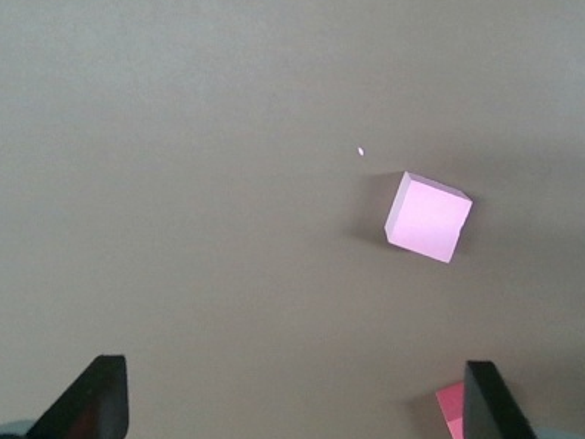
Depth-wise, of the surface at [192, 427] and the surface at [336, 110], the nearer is the surface at [336, 110].
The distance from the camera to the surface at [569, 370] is 24 inches.
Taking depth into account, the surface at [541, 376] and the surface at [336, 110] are 14 inches apart.
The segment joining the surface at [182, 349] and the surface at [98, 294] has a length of 4 inches.
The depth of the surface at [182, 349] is 25 inches.
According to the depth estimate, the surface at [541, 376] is 24 inches from the camera.
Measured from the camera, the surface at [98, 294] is 24 inches away.
